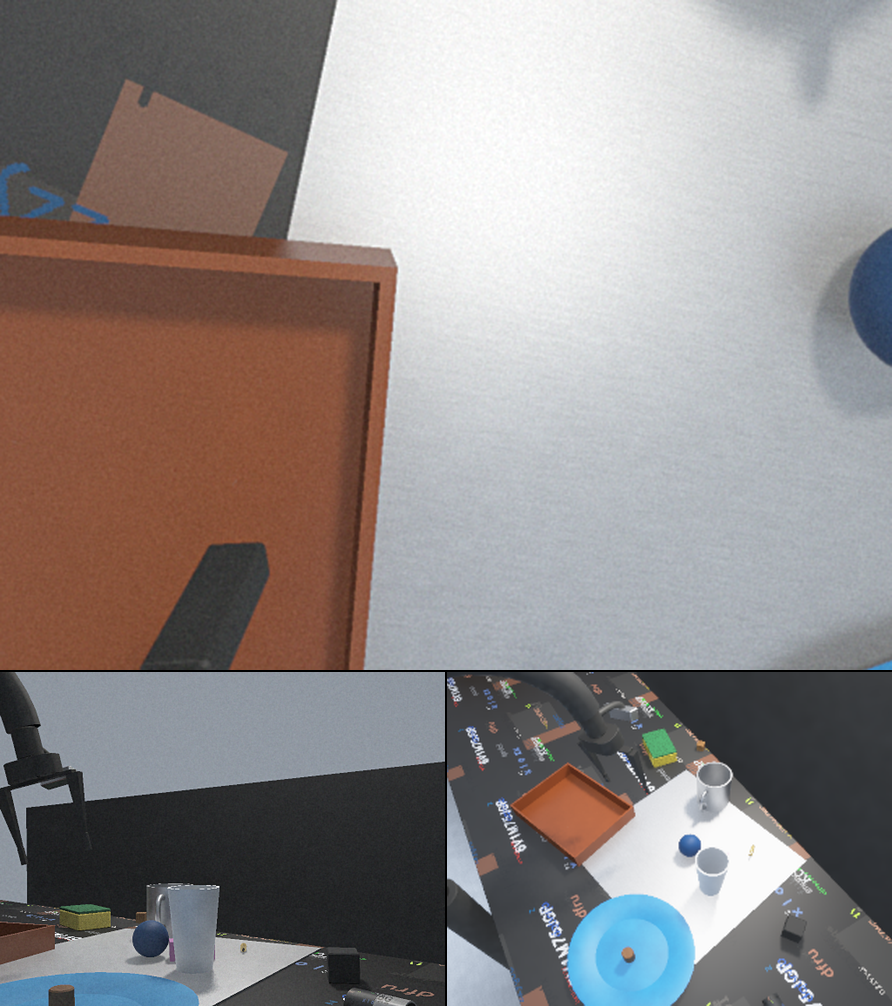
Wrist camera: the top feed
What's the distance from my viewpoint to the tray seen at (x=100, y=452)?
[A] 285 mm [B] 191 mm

[A] 285 mm

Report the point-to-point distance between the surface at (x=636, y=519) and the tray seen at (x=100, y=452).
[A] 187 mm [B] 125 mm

[A] 187 mm

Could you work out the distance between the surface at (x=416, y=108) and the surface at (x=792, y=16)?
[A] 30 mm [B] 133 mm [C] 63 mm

[B] 133 mm

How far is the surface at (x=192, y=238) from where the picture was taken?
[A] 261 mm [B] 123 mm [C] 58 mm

[A] 261 mm

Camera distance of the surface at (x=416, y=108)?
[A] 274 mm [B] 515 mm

[A] 274 mm

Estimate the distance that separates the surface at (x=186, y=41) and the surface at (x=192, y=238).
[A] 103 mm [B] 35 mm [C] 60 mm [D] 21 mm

[C] 60 mm

